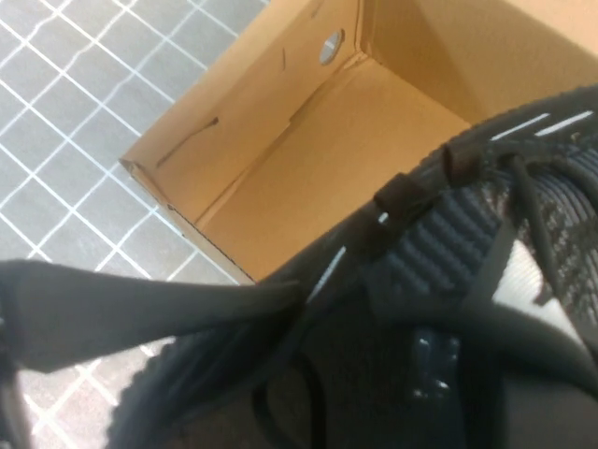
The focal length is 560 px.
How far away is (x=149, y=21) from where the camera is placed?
1.586 feet

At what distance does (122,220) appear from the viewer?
43.1 centimetres

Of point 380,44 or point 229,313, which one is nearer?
point 229,313

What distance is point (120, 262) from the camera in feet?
1.382

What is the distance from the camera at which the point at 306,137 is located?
0.440 meters

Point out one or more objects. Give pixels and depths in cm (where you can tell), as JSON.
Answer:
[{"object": "laces", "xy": [448, 242]}, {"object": "box floor", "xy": [375, 112], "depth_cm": 44.2}]

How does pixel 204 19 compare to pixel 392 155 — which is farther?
pixel 204 19

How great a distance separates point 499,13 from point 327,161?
158 mm

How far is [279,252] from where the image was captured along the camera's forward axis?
1.360 ft

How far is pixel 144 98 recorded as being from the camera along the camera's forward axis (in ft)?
1.514

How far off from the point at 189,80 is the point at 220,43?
0.042m

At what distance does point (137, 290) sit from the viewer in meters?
0.129

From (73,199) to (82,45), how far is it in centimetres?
14.0

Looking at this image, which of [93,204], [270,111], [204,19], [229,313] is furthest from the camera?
[204,19]

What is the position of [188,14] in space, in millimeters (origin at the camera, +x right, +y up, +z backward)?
(-88, 185, -483)

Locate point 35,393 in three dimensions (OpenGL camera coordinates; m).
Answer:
(-0.180, -0.114, -0.398)

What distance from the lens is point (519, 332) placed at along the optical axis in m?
0.099

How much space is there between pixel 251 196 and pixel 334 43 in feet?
0.430
